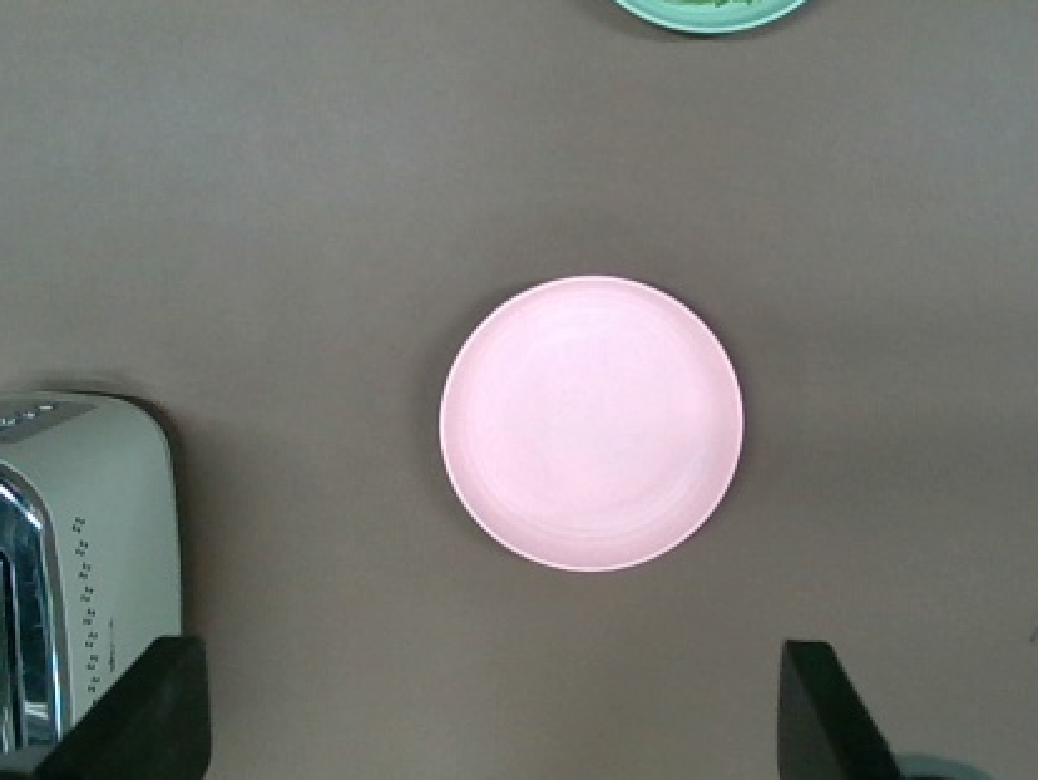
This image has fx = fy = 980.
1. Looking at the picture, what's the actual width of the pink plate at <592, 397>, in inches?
about 7.9 in
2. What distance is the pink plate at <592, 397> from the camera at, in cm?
about 66.2 cm
